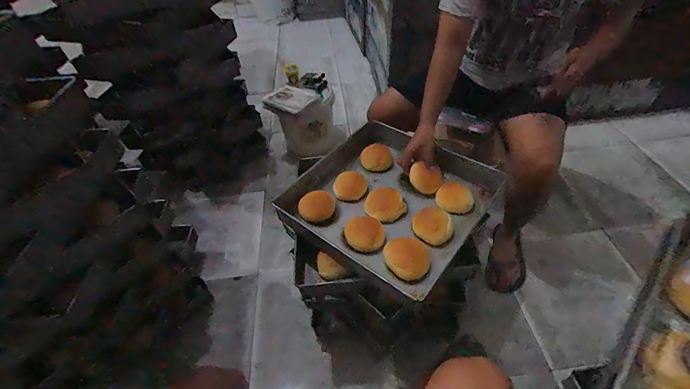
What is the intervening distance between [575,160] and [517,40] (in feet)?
2.562

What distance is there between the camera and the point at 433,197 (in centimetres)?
83.1

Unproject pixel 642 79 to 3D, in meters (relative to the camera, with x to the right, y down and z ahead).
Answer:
(1.353, -0.523, 1.483)

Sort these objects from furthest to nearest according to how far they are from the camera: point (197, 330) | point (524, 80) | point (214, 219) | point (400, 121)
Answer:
point (214, 219) > point (400, 121) > point (197, 330) > point (524, 80)

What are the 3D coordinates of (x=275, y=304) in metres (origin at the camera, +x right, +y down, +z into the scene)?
(-0.228, 0.357, 1.056)

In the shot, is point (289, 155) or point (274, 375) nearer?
point (274, 375)

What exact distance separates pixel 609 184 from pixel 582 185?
3.55 inches

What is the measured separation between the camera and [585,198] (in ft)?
4.238

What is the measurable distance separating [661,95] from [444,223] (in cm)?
152.7

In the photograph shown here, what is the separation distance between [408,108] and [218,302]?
2.996 feet

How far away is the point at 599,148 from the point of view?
4.365 feet

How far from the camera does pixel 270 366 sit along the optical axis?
0.924 meters

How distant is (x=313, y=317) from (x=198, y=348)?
357mm

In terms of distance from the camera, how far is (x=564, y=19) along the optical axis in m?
0.800

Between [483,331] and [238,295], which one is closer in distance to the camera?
[483,331]

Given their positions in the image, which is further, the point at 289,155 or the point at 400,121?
the point at 289,155

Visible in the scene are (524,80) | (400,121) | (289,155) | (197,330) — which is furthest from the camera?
(289,155)

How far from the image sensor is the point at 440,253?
0.724 meters

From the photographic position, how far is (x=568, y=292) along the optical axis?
3.333 ft

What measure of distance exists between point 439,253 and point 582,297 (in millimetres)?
618

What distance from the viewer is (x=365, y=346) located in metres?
0.919

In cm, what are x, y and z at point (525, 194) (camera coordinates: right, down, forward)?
(53.7, 0.1, 97.0)

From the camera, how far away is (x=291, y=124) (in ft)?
4.462
